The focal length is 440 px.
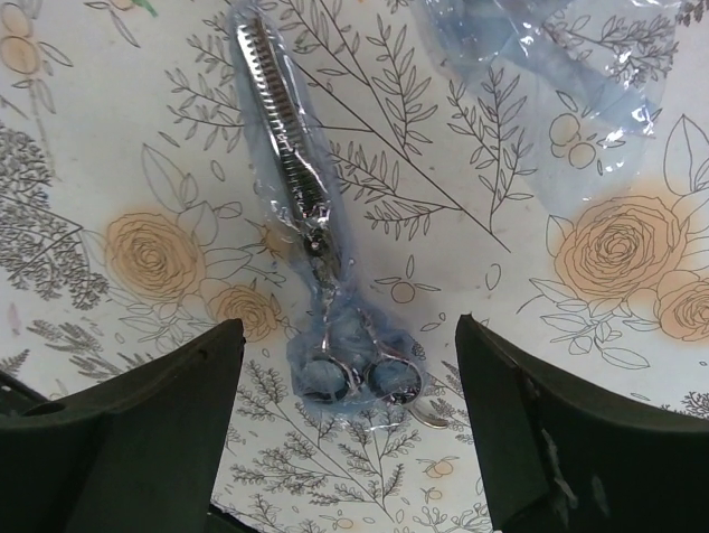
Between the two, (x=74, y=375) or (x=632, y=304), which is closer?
(x=632, y=304)

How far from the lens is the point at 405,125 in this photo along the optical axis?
0.459ft

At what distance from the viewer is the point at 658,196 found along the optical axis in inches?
5.61

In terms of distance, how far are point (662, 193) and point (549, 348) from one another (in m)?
0.068

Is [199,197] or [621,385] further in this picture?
[621,385]

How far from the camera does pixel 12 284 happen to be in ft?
0.601

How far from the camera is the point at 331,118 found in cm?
14.1

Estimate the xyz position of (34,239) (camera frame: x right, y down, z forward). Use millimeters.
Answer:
(-127, -11, 172)

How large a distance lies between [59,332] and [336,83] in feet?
0.531

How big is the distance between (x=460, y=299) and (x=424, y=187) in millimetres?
46

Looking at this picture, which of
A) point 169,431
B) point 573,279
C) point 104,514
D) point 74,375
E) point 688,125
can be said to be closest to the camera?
point 104,514

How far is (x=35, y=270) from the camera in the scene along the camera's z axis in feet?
0.587

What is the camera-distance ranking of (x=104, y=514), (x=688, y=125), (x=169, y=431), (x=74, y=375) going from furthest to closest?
(x=74, y=375)
(x=688, y=125)
(x=169, y=431)
(x=104, y=514)

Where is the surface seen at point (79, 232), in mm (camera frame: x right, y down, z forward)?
(-106, -13, 169)

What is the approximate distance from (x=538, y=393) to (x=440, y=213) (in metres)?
0.080

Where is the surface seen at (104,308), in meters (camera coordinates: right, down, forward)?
(-0.106, 0.018, 0.184)

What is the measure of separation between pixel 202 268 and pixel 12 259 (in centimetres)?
8.1

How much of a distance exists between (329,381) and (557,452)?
0.388ft

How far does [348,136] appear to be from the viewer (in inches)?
5.63

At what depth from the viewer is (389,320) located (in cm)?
17.3

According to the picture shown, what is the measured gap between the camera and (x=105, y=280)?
178 mm

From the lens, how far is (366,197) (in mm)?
152
